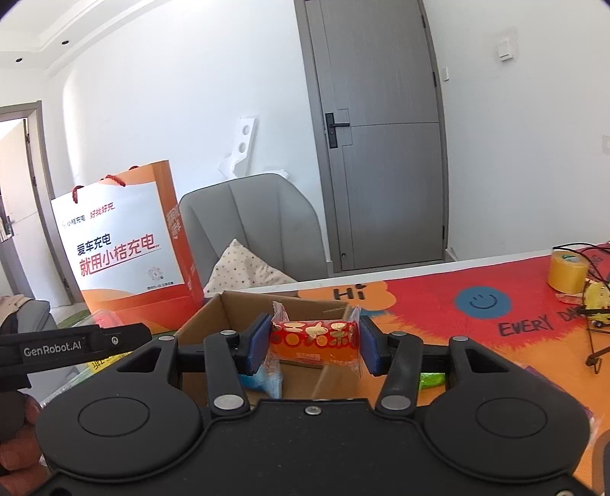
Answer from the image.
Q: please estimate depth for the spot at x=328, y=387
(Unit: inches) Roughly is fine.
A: 7 in
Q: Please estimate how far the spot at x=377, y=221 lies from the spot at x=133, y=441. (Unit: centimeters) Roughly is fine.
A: 198 cm
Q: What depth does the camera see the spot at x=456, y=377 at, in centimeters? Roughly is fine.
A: 7 cm
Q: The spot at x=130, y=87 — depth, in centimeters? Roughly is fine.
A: 157 cm
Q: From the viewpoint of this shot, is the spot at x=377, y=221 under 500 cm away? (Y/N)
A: Y
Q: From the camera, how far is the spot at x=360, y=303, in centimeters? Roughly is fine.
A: 44 cm
